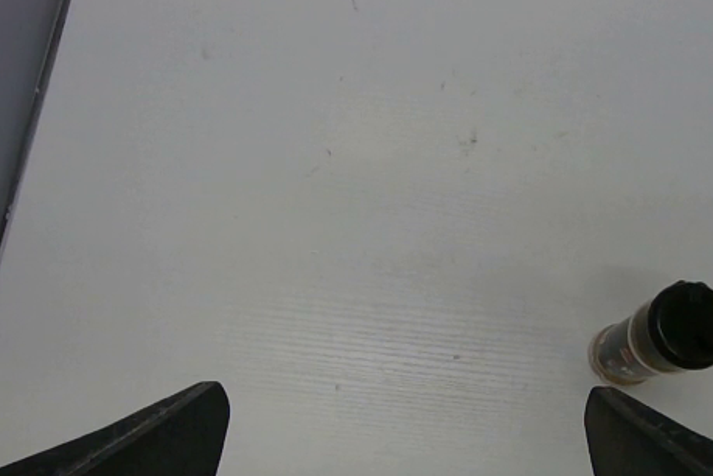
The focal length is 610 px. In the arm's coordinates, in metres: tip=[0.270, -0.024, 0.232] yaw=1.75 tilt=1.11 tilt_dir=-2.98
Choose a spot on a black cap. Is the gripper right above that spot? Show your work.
Black cap: pixel (665, 336)
Going straight down, the gripper lands at: (403, 440)
Offset right in the image ~ 0.116 m
Offset up in the image ~ 0.042 m
Image right, in the arm's axes = (cos(yaw), sin(yaw)) = (cos(1.75), sin(1.75)) = (-0.178, 0.984)
Image up, in the arm's axes = (-sin(yaw), cos(yaw)) = (-0.984, -0.178)
Move = offset right * image right + offset up * image up = 0.116 * (-0.178, 0.984) + 0.042 * (-0.984, -0.178) = (-0.062, 0.107) m
Goal = tip + move = (0.270, -0.024) + (-0.062, 0.107) = (0.208, 0.083) m
Distance to move = sqrt((-0.062)**2 + 0.107**2) = 0.124 m
Lined up (within 0.02 m)? 0.124 >= 0.02, so no
